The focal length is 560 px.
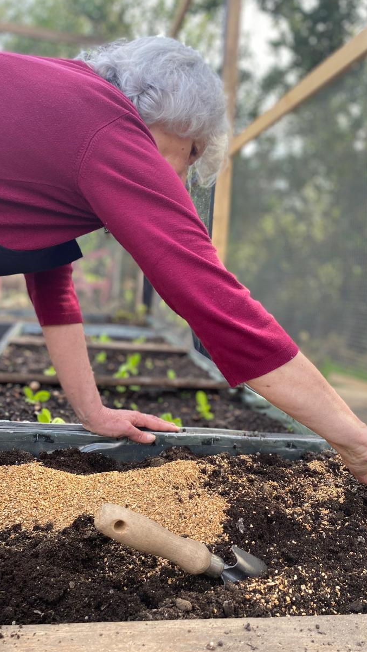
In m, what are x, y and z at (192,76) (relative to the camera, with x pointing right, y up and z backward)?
(0.02, 0.64, -1.45)

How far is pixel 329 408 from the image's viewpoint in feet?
4.27

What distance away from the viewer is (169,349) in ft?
16.2

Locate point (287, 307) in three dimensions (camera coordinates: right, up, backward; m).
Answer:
(1.51, 0.27, -8.16)

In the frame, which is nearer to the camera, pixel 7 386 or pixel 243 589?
pixel 243 589

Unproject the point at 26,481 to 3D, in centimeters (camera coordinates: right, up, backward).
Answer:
(-44, -44, -158)

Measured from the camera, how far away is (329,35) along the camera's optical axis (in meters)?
8.49

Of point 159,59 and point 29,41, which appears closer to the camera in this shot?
point 159,59

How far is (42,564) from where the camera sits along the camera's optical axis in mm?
1340

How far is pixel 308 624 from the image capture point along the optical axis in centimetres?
111

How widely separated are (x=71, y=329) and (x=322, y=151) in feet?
24.4

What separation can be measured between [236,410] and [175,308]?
6.85 feet

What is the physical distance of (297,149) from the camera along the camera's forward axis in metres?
8.99

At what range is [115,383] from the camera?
3359 millimetres

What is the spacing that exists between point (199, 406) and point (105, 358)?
60.3 inches

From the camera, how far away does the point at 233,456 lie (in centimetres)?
192

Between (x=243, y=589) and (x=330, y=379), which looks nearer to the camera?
(x=243, y=589)

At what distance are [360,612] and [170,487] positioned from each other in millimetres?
610

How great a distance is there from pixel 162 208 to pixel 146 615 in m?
0.86

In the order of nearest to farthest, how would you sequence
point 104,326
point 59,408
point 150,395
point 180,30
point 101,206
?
point 101,206
point 59,408
point 150,395
point 104,326
point 180,30

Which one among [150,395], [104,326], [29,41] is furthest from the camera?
[29,41]

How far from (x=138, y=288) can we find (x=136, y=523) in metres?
7.33

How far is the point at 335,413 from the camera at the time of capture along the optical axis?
51.7 inches
